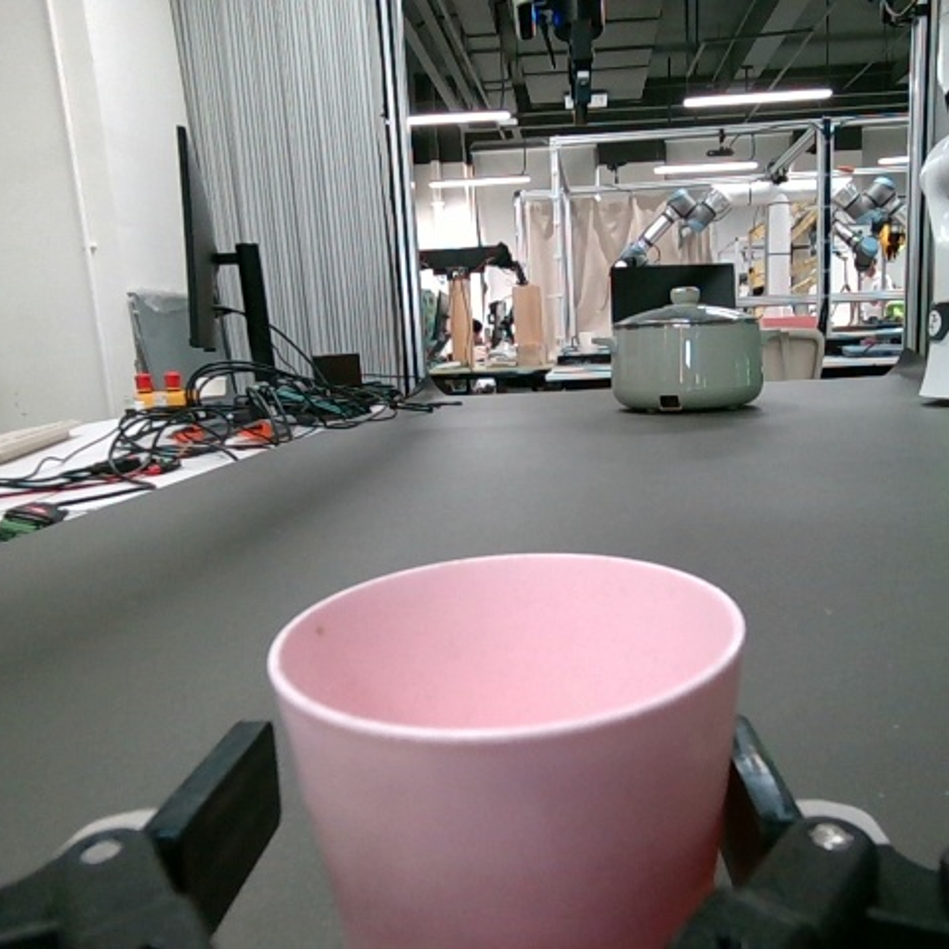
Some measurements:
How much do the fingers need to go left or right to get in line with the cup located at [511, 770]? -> 0.2 in to the right
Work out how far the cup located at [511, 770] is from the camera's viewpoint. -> 4.0 in
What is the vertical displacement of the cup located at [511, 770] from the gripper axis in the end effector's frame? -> 1.2 in up
